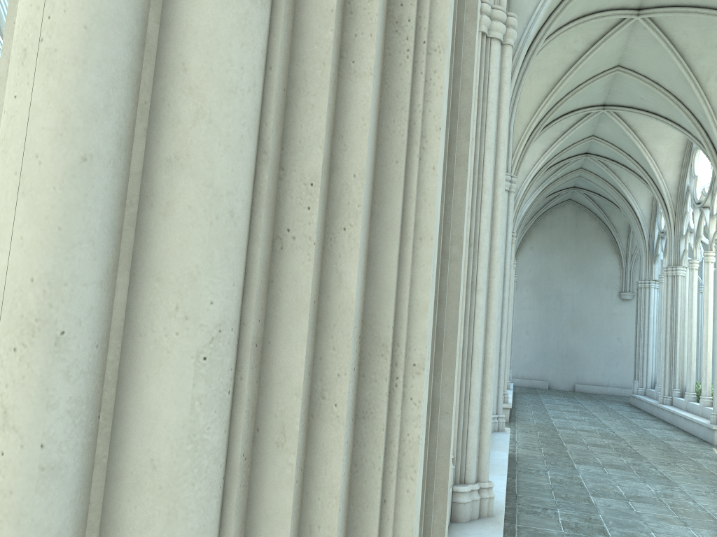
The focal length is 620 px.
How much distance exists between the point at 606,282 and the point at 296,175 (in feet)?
86.0

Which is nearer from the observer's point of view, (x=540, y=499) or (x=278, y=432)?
(x=278, y=432)

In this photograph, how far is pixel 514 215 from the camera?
716 inches

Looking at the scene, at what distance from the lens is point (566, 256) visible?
25.4 meters

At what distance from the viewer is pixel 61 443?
57 centimetres

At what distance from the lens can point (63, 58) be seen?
594mm

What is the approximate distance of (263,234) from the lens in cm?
69

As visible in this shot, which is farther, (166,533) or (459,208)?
(459,208)

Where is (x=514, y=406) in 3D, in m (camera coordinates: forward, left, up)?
(16.41, -4.14, -3.65)

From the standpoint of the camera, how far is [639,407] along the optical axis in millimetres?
19020

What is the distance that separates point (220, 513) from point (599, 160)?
20.9 meters

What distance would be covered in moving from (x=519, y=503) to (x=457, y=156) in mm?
5801

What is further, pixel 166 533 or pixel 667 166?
pixel 667 166

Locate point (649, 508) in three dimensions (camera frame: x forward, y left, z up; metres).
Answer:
(6.43, -3.01, -2.49)

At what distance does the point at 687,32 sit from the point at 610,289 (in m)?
14.9

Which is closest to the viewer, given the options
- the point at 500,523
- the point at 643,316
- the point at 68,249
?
the point at 68,249

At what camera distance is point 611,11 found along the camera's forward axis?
1081 cm

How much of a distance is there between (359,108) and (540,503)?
252 inches

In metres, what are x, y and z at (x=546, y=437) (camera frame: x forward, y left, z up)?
(11.09, -3.36, -3.02)

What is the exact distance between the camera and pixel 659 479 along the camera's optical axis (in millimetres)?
8042

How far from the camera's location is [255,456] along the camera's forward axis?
2.27ft

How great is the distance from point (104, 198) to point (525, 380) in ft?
84.8

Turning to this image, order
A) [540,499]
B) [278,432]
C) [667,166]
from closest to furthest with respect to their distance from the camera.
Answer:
1. [278,432]
2. [540,499]
3. [667,166]
